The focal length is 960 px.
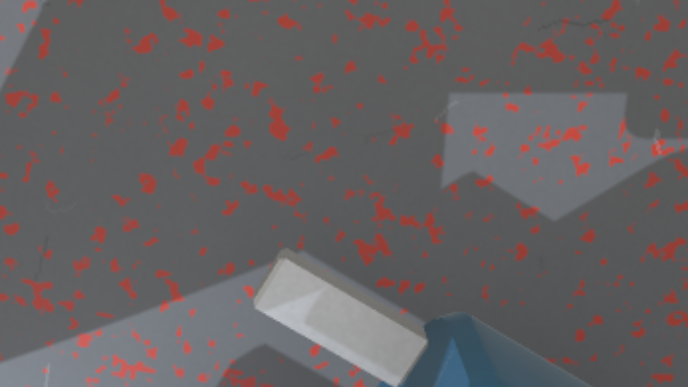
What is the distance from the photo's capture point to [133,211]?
107 mm

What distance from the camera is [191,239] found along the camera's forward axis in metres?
0.11

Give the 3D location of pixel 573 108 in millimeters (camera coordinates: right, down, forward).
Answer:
(25, -9, 106)

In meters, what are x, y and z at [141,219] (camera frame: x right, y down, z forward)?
(-0.023, 0.003, 0.107)

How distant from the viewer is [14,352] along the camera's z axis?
110mm

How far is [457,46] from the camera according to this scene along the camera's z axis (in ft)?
0.34

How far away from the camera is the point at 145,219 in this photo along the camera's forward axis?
4.22 inches

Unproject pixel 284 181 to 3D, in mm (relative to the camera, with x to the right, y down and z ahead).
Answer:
(-7, -1, 107)

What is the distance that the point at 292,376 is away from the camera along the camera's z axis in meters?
0.11

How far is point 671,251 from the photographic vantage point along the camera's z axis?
11.0 cm

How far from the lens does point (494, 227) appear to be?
10.9cm

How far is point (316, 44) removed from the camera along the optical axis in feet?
0.34
